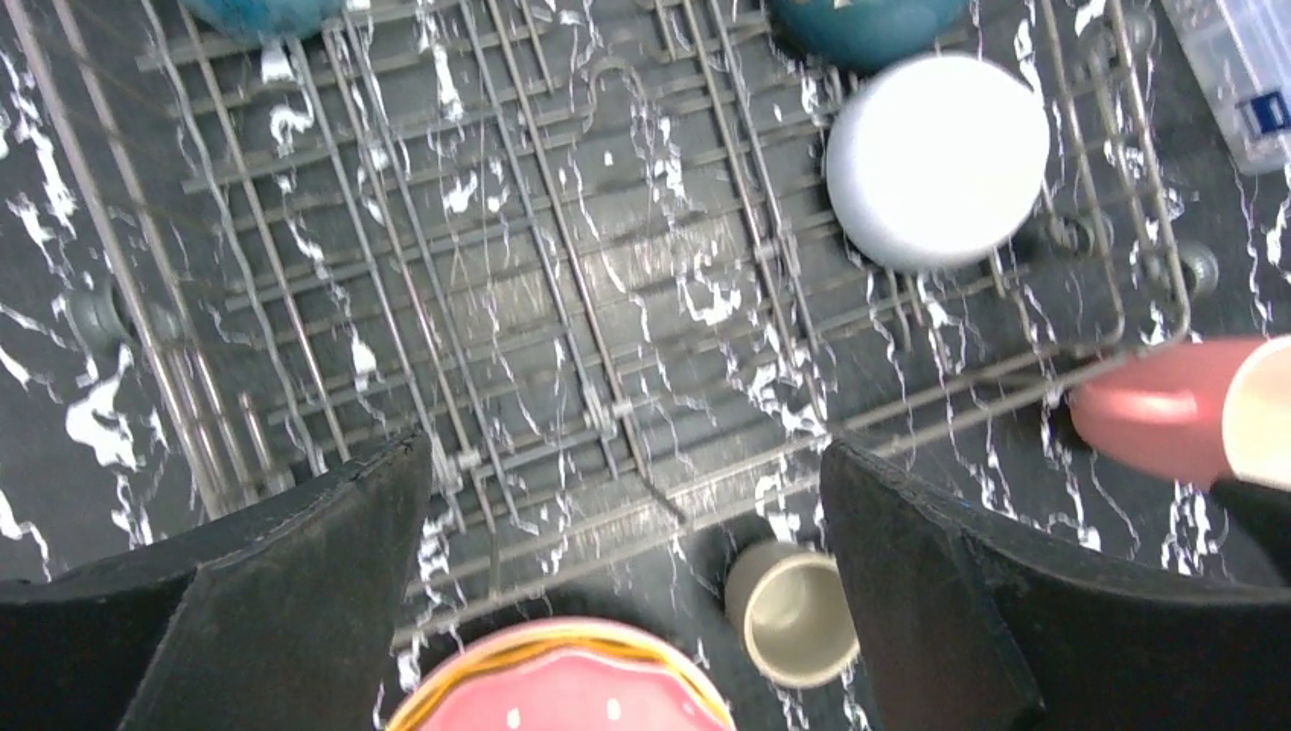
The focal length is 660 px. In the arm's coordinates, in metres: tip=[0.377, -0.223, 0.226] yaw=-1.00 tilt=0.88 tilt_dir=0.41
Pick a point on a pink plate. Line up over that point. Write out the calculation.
Pink plate: at (576, 689)
Where the gripper would land: (555, 399)
Error right in the image ≈ 0.007 m
Error up in the image ≈ -0.137 m
Image right, in the arm's axes = (cos(yaw), sin(yaw)) = (cos(-1.00), sin(-1.00)) = (0.540, -0.841)
Image up, in the arm's axes = (-sin(yaw), cos(yaw)) = (0.841, 0.540)
Move = error right × image right + error up × image up = 0.007 × (0.540, -0.841) + (-0.137) × (0.841, 0.540) = (-0.111, -0.080) m
Goal = tip + move = (0.377, -0.223) + (-0.111, -0.080) = (0.266, -0.303) m
Length of the move = √((-0.111)² + (-0.080)²) = 0.137 m
Already lined up (within 0.02 m)? 0.137 ≥ 0.02, so no
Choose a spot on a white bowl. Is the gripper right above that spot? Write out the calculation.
White bowl: at (938, 136)
Where the gripper would land: (555, 399)
Error right in the image ≈ 0.178 m
Error up in the image ≈ 0.131 m
Image right, in the arm's axes = (cos(yaw), sin(yaw)) = (cos(-1.00), sin(-1.00)) = (0.540, -0.841)
Image up, in the arm's axes = (-sin(yaw), cos(yaw)) = (0.841, 0.540)
Move = error right × image right + error up × image up = 0.178 × (0.540, -0.841) + 0.131 × (0.841, 0.540) = (0.206, -0.079) m
Goal = tip + move = (0.377, -0.223) + (0.206, -0.079) = (0.583, -0.302) m
Length of the move = √(0.206² + (-0.079)²) = 0.221 m
Lined up (within 0.02 m)? 0.221 ≥ 0.02, so no
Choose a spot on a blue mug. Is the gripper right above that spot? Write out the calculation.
Blue mug: at (862, 34)
Where the gripper would land: (555, 399)
Error right in the image ≈ 0.153 m
Error up in the image ≈ 0.190 m
Image right, in the arm's axes = (cos(yaw), sin(yaw)) = (cos(-1.00), sin(-1.00)) = (0.540, -0.841)
Image up, in the arm's axes = (-sin(yaw), cos(yaw)) = (0.841, 0.540)
Move = error right × image right + error up × image up = 0.153 × (0.540, -0.841) + 0.190 × (0.841, 0.540) = (0.242, -0.026) m
Goal = tip + move = (0.377, -0.223) + (0.242, -0.026) = (0.619, -0.249) m
Length of the move = √(0.242² + (-0.026)²) = 0.243 m
Lined up (within 0.02 m)? 0.243 ≥ 0.02, so no
